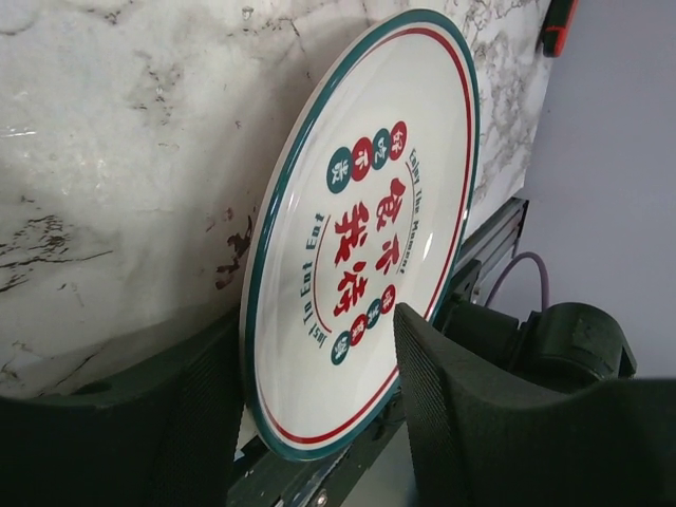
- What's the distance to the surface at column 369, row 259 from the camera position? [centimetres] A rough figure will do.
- About 21 centimetres.
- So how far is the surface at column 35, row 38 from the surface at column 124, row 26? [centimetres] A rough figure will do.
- About 2 centimetres.
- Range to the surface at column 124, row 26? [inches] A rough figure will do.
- About 3 inches.
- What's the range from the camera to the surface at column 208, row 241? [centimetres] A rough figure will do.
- About 13 centimetres.
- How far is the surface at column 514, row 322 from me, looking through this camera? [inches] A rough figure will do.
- About 13 inches.
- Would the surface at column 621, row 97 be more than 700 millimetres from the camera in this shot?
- No.
